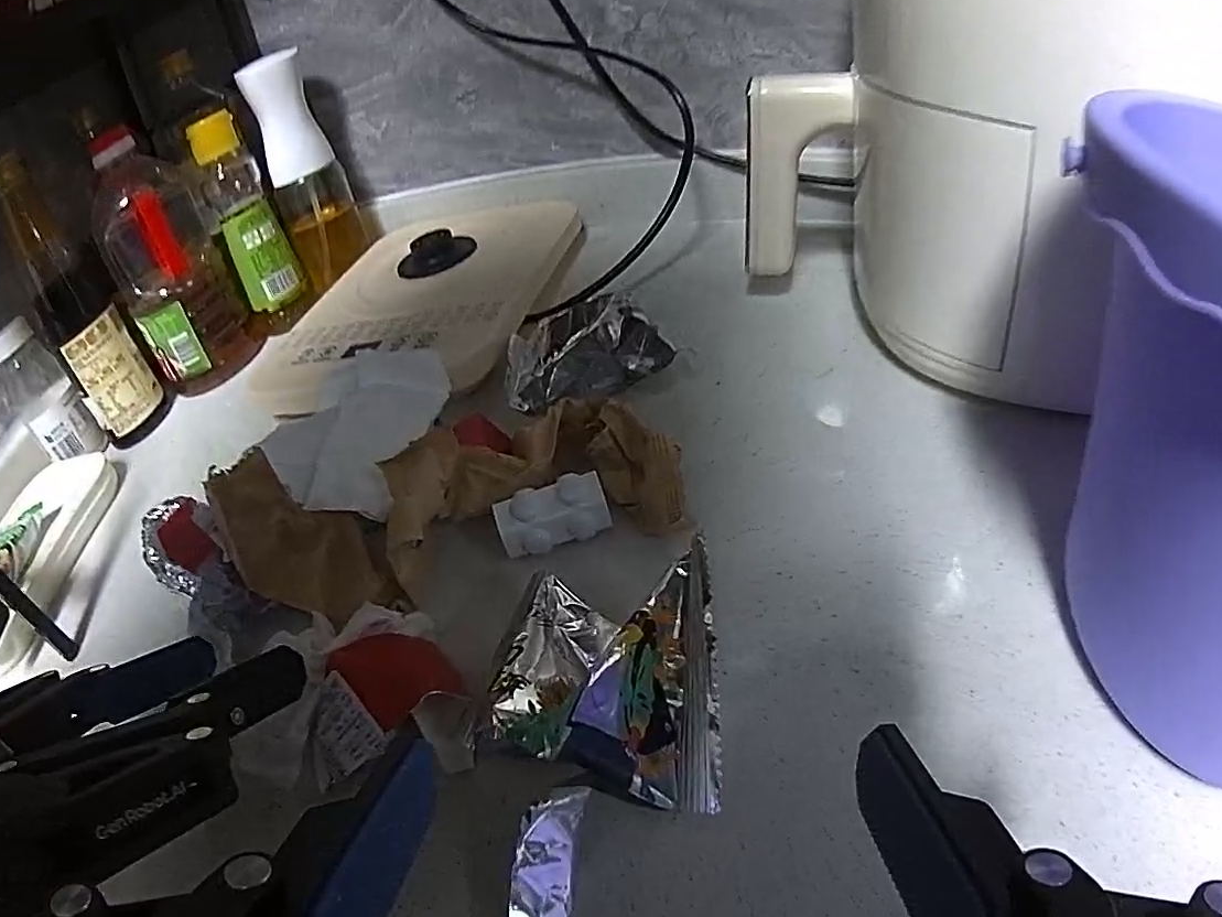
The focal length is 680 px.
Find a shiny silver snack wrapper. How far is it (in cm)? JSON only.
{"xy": [543, 865], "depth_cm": 16.9}
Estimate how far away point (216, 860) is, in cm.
19.2
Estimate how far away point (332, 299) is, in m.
0.406
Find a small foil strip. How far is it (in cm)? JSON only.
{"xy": [598, 347], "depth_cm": 29.1}
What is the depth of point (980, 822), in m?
0.076
